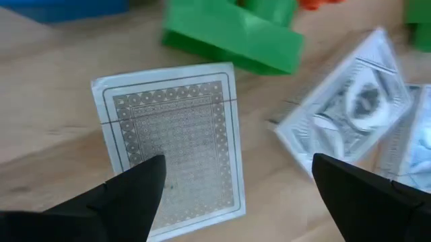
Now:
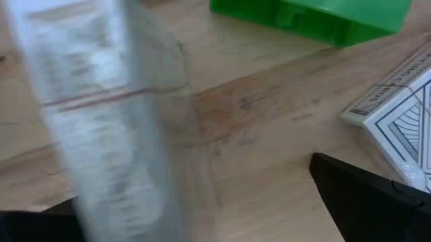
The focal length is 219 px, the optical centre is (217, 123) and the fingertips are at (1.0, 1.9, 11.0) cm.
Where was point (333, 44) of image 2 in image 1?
[254, 73]
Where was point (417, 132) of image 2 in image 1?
[307, 134]
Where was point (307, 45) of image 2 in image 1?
[238, 72]
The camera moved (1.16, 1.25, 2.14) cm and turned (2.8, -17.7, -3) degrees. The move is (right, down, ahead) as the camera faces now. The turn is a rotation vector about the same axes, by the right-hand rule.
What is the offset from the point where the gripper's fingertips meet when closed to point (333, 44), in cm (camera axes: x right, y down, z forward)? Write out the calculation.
Same point in image 1: (254, 73)
Lens distortion: small
Without the rotation = (254, 73) rotated by (-2.8, 17.7, 3) degrees = (332, 83)
Parallax in y = 83 - 44 = 39 px
Pixels from centre = 83 - 123 = -40 px
Depth = (focal length * move down - pixels from centre * move ahead) / parallax = (219 * 1.25 - (-40) * 2.14) / 39 = (273.75 - (-85.6)) / 39 = 359.35 / 39 = 9.2 cm
Right of the camera = (x - centre x) * depth / focal length = (333 - 217) * 9.2 / 219 = 4.9 cm
Down from the camera = (y - centre y) * depth / focal length = (44 - 123) * 9.2 / 219 = -3.3 cm
From the fingertips = (right, down, depth) - fingertips = (4.9, -3.3, 9.2) - (1.0, 1.9, 11.0) = (3.9, -5.2, -1.8) cm
Would closing now pinch that exact spot? no
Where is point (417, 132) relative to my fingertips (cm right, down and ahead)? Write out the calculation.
Same point in image 1: (307, 134)
Lens distortion: small
Without the rotation = (307, 134) rotated by (-2.8, 17.7, 3) degrees = (400, 156)
Parallax in y = 156 - 132 = 24 px
Pixels from centre = 156 - 123 = 33 px
Depth = (focal length * move down - pixels from centre * move ahead) / parallax = (219 * 1.25 - 33 * 2.14) / 24 = (273.75 - 70.62) / 24 = 203.13 / 24 = 8.5 cm
Right of the camera = (x - centre x) * depth / focal length = (417 - 217) * 8.5 / 219 = 7.8 cm
Down from the camera = (y - centre y) * depth / focal length = (132 - 123) * 8.5 / 219 = 0.3 cm
From the fingertips = (right, down, depth) - fingertips = (7.8, 0.3, 8.5) - (1.0, 1.9, 11.0) = (6.8, -1.6, -2.5) cm
Would closing now pinch that exact spot? no
